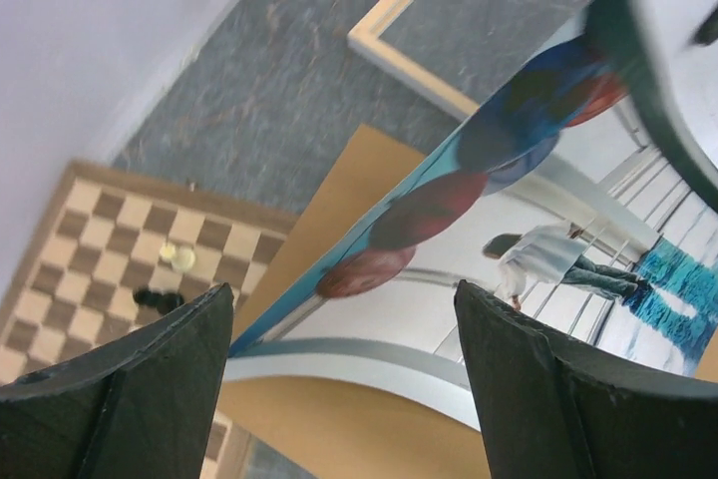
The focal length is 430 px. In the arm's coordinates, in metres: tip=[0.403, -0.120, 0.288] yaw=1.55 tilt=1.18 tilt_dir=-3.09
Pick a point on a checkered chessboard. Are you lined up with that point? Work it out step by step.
Checkered chessboard: pixel (75, 311)
Going straight down, the gripper lands at: (395, 342)
Error right in the image: about -0.312 m
Error up in the image: about 0.032 m
Image right, in the arm's axes = (cos(yaw), sin(yaw)) = (cos(1.55), sin(1.55)) = (0.021, 1.000)
Image up, in the arm's axes = (-sin(yaw), cos(yaw)) = (-1.000, 0.021)
Move = error right * image right + error up * image up = -0.312 * (0.021, 1.000) + 0.032 * (-1.000, 0.021) = (-0.039, -0.311) m
Target = tip + move = (0.403, -0.120) + (-0.039, -0.311) = (0.364, -0.431) m
Length of the move = sqrt((-0.039)^2 + (-0.311)^2) = 0.313 m
Lined up (within 0.02 m)? 0.313 >= 0.02, so no
